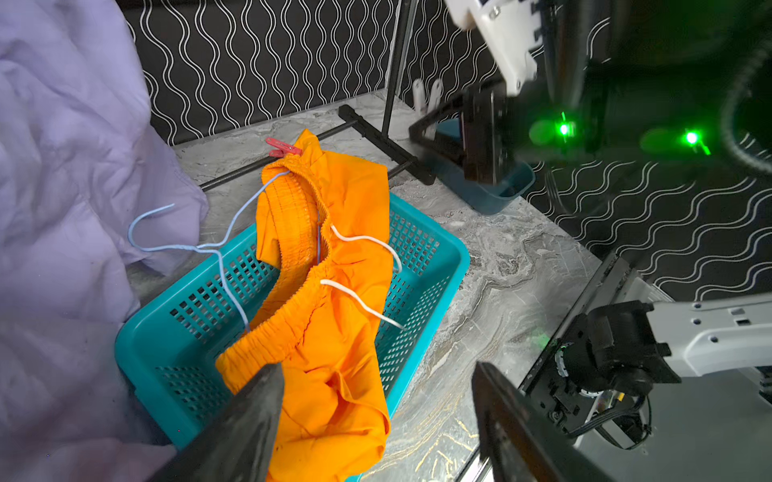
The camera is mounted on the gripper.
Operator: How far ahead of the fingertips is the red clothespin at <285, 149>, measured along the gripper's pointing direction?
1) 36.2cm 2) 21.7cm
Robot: 1)
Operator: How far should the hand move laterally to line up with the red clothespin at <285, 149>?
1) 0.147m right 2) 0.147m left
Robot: 2)
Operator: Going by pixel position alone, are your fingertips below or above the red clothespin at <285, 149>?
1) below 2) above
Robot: 1)
